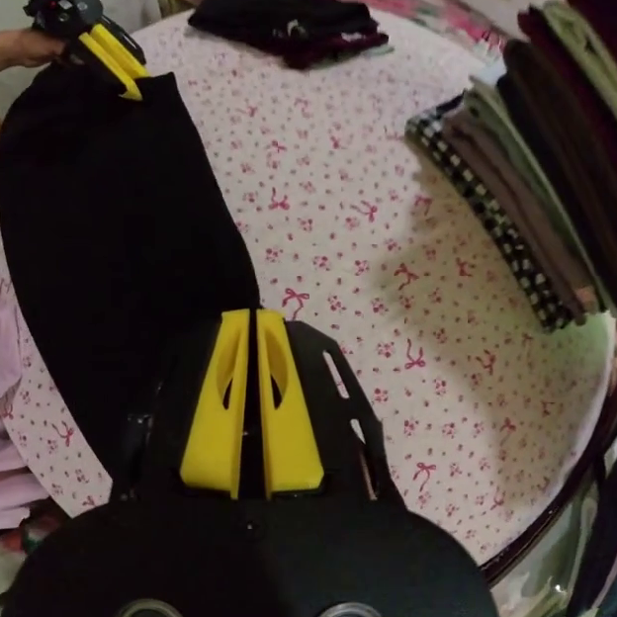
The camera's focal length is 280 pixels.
camera distance: pixel column 225, row 547 less than pixel column 352, row 329? Answer yes or no.

yes

Distance of pixel column 294, row 442 from the lens, in m?

0.068m

Which lies at the greater depth: pixel column 419, row 205 or pixel column 59, row 380?

pixel column 419, row 205

How far away from the viewer does pixel column 57, row 236 sit, in m?

0.216m

From this vantage point, how far off is pixel column 31, row 348, in m?

0.202m

